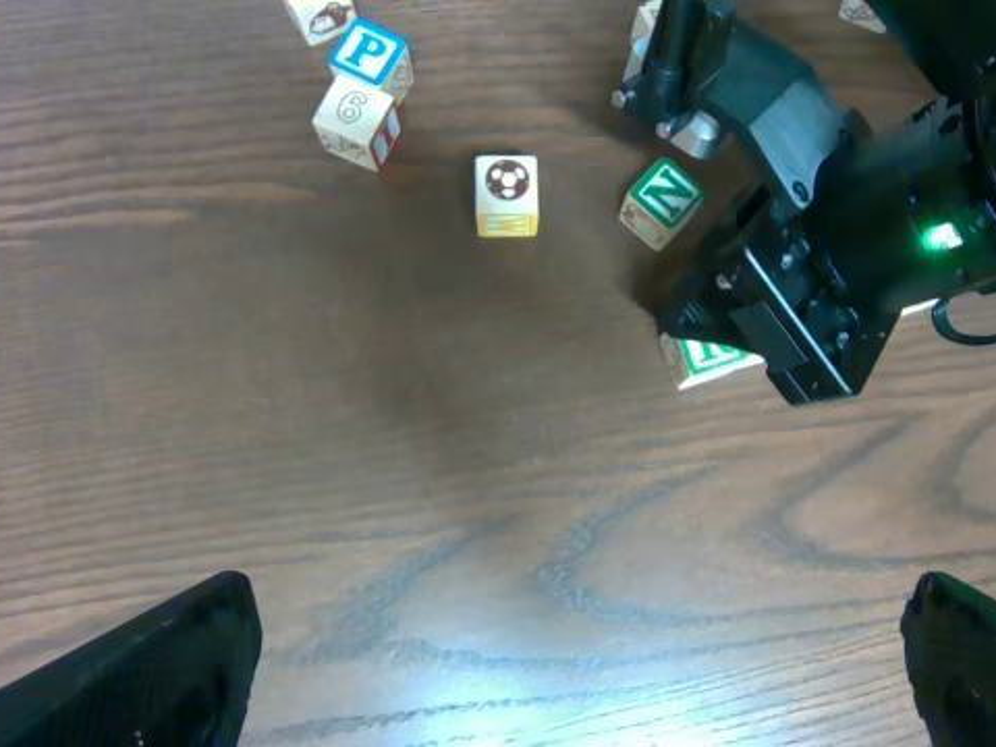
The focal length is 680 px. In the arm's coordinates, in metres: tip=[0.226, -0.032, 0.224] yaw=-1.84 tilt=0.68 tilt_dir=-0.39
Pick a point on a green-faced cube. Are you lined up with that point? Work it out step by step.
Green-faced cube: pixel (702, 362)
Where the gripper would land if lowered straight down: (523, 551)
Gap right in the image ≈ 0.082 m
Gap up in the image ≈ 0.089 m
Image right, in the arm's axes = (cos(yaw), sin(yaw)) = (cos(-1.84), sin(-1.84)) = (-0.266, -0.964)
Image up, in the arm's axes = (-sin(yaw), cos(yaw)) = (0.964, -0.266)
Move = gap right × image right + gap up × image up = 0.082 × (-0.266, -0.964) + 0.089 × (0.964, -0.266) = (0.064, -0.103) m
Target = tip + move = (0.226, -0.032) + (0.064, -0.103) = (0.290, -0.135) m
Length of the move = √(0.064² + (-0.103)²) = 0.121 m
Lined up (within 0.02 m)? 0.121 ≥ 0.02, so no
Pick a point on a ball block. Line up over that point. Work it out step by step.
Ball block: pixel (355, 121)
Where the gripper would land if lowered straight down: (523, 551)
Gap right in the image ≈ -0.086 m
Gap up in the image ≈ 0.200 m
Image right, in the arm's axes = (cos(yaw), sin(yaw)) = (cos(-1.84), sin(-1.84)) = (-0.266, -0.964)
Image up, in the arm's axes = (-sin(yaw), cos(yaw)) = (0.964, -0.266)
Move = gap right × image right + gap up × image up = -0.086 × (-0.266, -0.964) + 0.200 × (0.964, -0.266) = (0.216, 0.030) m
Target = tip + move = (0.226, -0.032) + (0.216, 0.030) = (0.442, -0.002) m
Length of the move = √(0.216² + 0.030²) = 0.218 m
Lined up to begin with (within 0.02 m)? 0.218 ≥ 0.02, so no
